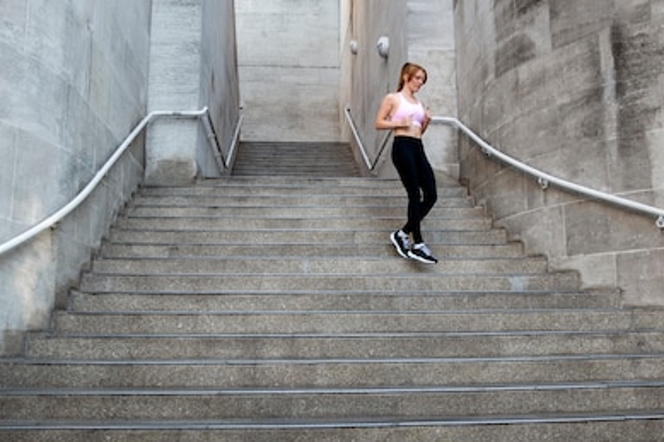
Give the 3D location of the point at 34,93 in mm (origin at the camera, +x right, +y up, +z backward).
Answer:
(-2007, 865, -4443)

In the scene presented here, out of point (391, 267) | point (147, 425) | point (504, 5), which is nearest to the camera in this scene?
point (147, 425)

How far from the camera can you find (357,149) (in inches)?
546

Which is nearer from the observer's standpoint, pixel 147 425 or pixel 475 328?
pixel 147 425

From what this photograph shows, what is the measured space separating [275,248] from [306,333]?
5.04 feet

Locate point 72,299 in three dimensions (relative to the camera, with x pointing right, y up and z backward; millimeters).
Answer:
(-1890, -574, -4752)

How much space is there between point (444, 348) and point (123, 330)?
217cm

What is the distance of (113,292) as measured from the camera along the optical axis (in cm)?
480

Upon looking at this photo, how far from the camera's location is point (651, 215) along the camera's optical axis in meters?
5.05

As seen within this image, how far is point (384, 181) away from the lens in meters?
7.39

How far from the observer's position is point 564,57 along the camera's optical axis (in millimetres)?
5890

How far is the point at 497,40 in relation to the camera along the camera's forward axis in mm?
6849

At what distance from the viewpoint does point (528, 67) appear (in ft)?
20.6

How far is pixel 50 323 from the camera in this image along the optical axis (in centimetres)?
452

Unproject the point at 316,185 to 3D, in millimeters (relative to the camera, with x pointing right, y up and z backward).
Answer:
(-169, 403, -7269)

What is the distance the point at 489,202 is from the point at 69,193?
4153mm

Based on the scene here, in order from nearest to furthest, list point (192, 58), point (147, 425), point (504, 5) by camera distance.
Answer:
point (147, 425), point (504, 5), point (192, 58)

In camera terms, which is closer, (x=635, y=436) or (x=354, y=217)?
(x=635, y=436)

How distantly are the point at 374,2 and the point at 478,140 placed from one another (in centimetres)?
597

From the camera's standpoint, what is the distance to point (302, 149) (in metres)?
14.5

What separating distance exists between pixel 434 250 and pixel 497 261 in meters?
0.58

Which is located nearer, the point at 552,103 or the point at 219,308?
the point at 219,308

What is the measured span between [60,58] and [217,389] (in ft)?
9.05
